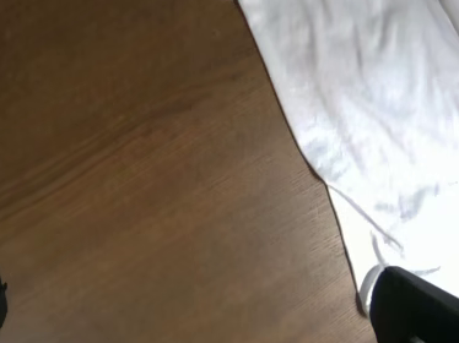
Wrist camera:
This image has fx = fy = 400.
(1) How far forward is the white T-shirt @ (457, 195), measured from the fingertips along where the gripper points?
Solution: 0.254 m.
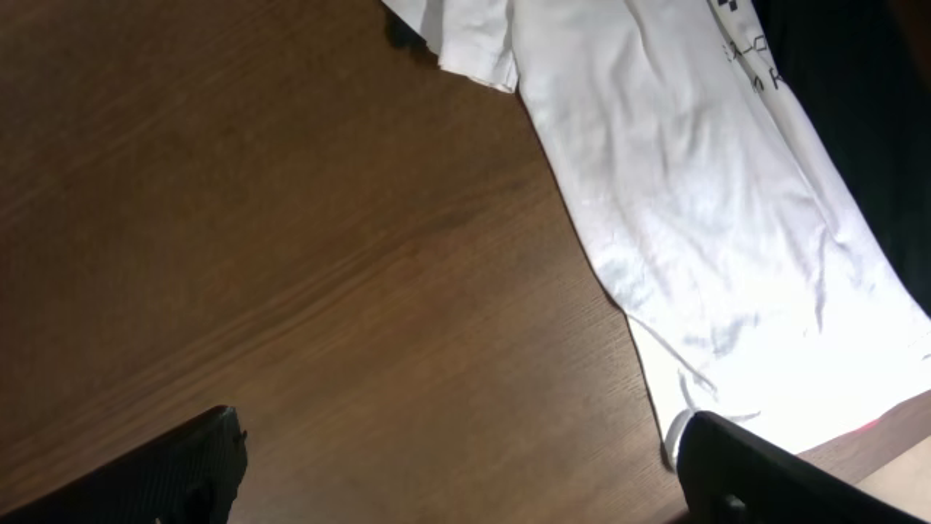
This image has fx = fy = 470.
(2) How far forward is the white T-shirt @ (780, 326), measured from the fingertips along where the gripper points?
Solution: 0.254 m.
